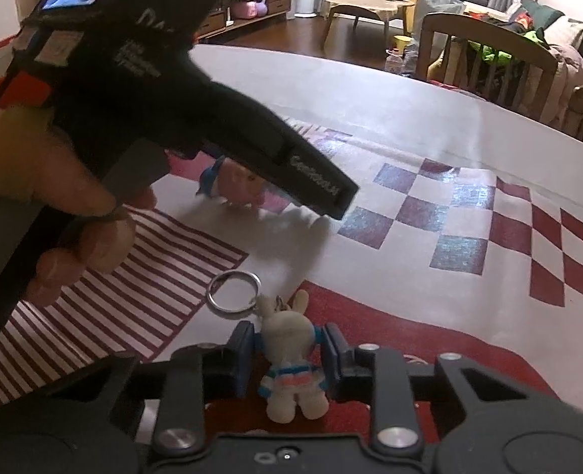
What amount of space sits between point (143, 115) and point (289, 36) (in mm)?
3753

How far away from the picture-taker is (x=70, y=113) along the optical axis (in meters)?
0.116

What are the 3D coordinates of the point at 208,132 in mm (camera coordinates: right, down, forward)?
(-30, -38, 131)

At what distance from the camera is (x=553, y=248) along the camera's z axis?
0.219 metres

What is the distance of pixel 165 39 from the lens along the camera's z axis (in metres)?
0.110

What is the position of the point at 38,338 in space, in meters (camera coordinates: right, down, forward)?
(-0.131, 0.052, 0.157)

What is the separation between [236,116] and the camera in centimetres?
12.4

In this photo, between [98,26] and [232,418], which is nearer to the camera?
[98,26]

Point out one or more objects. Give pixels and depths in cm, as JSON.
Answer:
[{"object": "white bunny keychain", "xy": [289, 353], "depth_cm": 13.1}]

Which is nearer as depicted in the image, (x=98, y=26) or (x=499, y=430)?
(x=499, y=430)

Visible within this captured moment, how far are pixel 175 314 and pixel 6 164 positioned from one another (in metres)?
0.112

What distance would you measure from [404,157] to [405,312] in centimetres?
16.0

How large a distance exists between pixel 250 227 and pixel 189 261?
0.146 feet

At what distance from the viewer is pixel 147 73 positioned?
0.110 m

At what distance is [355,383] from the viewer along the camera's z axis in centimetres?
9.6

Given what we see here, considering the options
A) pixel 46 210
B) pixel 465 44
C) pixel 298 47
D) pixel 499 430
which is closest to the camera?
pixel 499 430

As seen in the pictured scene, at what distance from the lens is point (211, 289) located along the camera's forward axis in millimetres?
197

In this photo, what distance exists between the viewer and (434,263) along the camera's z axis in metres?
0.211
